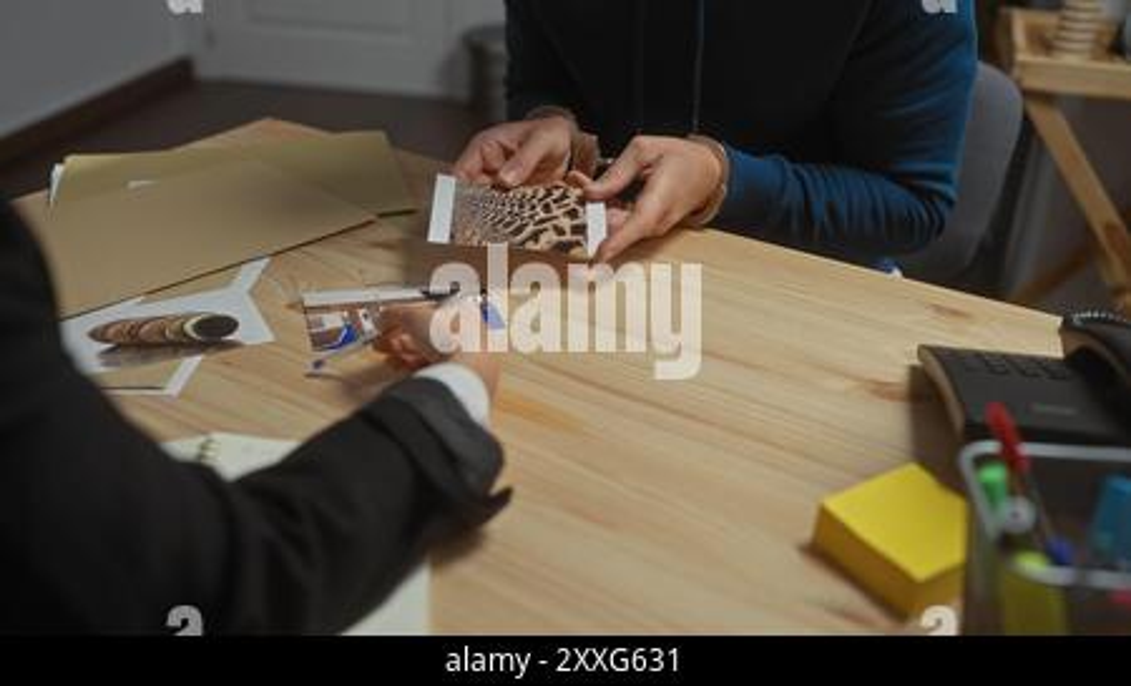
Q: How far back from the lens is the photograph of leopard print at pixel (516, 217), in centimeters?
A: 140.6 centimeters.
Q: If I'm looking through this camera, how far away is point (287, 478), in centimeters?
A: 103.9 centimeters.
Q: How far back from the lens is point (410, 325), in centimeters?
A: 124.0 centimeters.
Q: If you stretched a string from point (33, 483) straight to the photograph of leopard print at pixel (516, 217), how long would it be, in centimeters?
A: 58.9 centimeters.
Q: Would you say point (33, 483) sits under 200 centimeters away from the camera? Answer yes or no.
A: Yes.
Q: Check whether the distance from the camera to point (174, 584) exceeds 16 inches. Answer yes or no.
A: Yes.
